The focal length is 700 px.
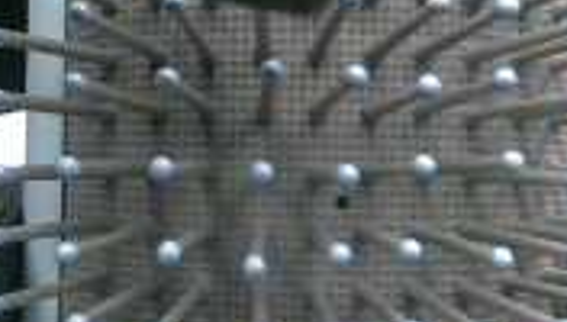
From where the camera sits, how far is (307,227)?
0.08m

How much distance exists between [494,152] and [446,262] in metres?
0.01

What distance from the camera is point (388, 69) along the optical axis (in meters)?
0.08

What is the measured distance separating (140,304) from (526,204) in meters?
0.05

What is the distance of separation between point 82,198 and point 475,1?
4.9 centimetres

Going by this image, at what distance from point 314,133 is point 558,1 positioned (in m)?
0.03

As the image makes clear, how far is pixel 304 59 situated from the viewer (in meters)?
0.08

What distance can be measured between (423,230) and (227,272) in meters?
0.02

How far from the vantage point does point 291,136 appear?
8.2 cm

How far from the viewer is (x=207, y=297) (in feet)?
0.27

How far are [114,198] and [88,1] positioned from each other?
22mm

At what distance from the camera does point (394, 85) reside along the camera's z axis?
8.3 centimetres

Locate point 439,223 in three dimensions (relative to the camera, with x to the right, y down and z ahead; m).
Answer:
(0.018, 0.008, 0.084)

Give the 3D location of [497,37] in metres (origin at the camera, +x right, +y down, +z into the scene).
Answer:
(0.025, -0.015, 0.084)

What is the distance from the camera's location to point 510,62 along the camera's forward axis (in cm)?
8.5

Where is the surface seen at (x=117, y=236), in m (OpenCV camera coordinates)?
(-0.018, 0.008, 0.076)

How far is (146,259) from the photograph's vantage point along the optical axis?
0.263 feet

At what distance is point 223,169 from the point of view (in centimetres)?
8.2
